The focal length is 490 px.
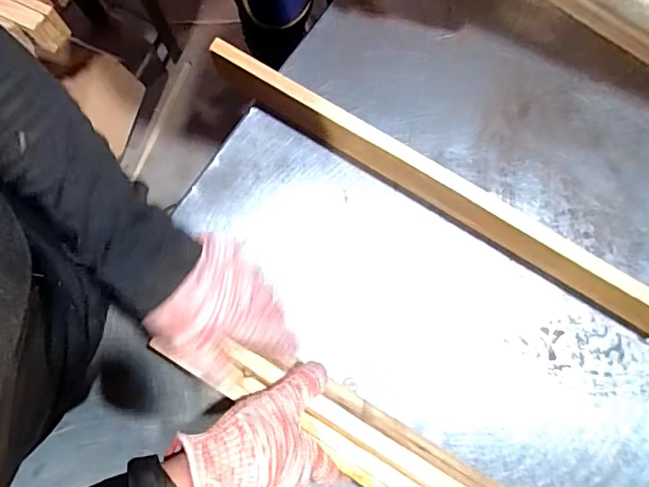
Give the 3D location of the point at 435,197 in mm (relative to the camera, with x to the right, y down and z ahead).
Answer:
(108, -45, 492)

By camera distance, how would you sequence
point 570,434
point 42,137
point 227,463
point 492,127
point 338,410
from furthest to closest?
point 492,127, point 570,434, point 338,410, point 227,463, point 42,137

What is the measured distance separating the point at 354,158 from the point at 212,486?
0.327m

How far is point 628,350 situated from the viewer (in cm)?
48.4

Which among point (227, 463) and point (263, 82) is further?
point (263, 82)

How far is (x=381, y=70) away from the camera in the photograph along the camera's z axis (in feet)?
1.763

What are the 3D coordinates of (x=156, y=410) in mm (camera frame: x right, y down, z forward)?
(-161, 160, 465)

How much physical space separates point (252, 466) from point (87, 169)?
237mm

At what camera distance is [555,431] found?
0.469 m

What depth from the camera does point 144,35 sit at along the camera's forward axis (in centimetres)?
132.5

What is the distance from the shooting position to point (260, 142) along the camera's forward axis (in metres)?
0.513

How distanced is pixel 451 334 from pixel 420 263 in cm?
7.5

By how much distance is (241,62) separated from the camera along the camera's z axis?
0.471 m

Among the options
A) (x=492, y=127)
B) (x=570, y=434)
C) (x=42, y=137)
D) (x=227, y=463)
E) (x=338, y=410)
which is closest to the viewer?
(x=42, y=137)

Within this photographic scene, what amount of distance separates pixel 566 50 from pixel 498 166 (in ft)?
0.495

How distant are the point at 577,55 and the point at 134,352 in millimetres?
551

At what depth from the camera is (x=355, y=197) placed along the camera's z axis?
515 mm

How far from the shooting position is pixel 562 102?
20.90 inches

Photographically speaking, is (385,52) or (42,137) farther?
(385,52)

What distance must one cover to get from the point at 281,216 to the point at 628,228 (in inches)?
13.54

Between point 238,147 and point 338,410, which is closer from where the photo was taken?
point 338,410

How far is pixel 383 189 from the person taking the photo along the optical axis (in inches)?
20.20

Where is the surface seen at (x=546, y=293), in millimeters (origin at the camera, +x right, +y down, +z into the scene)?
(214, 48, 490)
